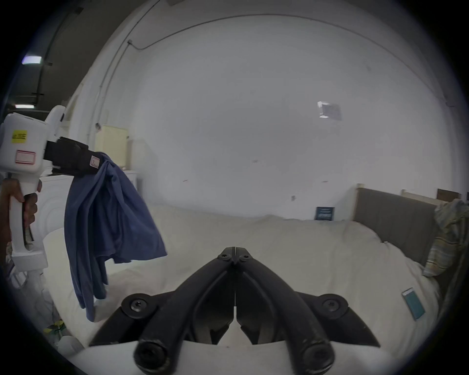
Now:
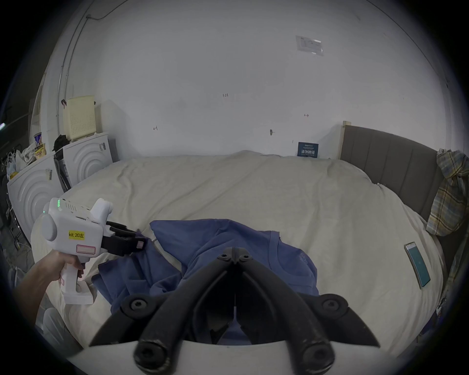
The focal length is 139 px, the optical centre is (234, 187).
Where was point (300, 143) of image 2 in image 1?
[317, 208]
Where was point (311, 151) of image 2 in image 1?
[327, 214]
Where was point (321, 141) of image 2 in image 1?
[336, 205]
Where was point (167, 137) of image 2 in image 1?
[196, 191]
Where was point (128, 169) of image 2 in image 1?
[157, 217]
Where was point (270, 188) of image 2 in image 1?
[296, 258]
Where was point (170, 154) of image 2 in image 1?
[196, 208]
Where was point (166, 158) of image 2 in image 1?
[194, 212]
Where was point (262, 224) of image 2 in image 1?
hidden
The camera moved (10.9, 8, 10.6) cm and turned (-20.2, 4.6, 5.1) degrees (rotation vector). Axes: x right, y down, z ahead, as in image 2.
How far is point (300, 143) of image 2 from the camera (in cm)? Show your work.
Same point in image 1: (317, 208)
Lens distortion: too large to triangulate
Estimated depth ≈ 97.2 cm
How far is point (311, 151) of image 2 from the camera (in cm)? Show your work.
Same point in image 1: (327, 214)
Lens distortion: too large to triangulate
Estimated depth ≈ 98.0 cm
